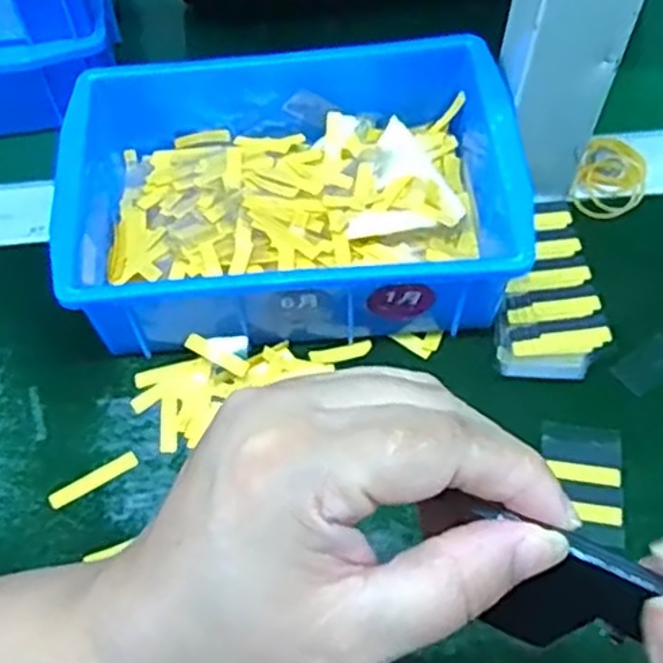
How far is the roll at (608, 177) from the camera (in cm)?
41.6
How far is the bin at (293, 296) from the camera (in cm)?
38.4
